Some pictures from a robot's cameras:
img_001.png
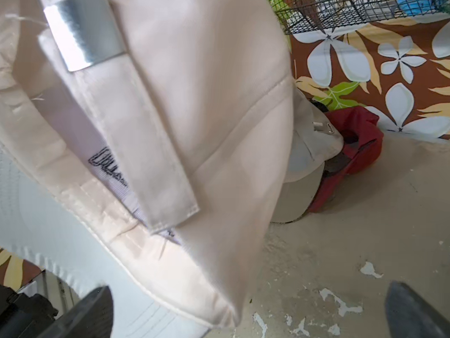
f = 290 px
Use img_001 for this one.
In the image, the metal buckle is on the left.
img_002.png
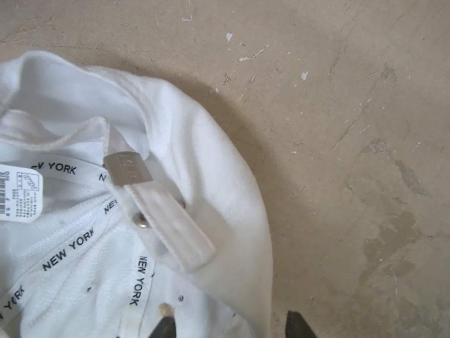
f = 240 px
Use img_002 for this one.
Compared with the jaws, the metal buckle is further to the left in the image.
